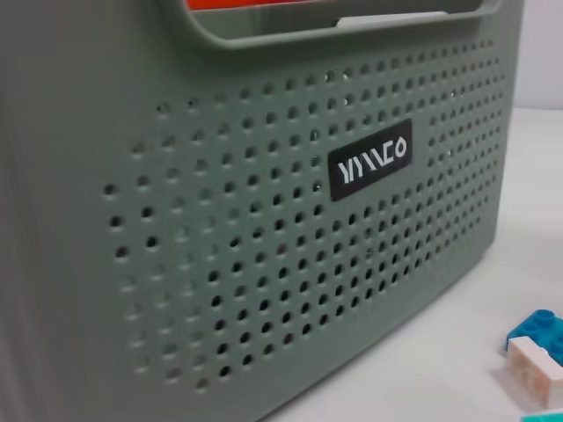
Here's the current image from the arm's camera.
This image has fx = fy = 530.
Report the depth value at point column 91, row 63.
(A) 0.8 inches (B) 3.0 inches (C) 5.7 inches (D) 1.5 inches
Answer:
C
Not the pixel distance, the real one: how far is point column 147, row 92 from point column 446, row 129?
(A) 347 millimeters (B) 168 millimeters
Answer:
B
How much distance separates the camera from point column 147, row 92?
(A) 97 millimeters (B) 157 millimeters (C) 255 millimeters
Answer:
B
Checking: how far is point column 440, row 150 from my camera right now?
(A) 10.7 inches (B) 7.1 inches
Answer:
A
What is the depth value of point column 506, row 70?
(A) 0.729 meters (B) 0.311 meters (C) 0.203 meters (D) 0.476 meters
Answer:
B
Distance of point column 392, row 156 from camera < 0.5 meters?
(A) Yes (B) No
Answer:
A
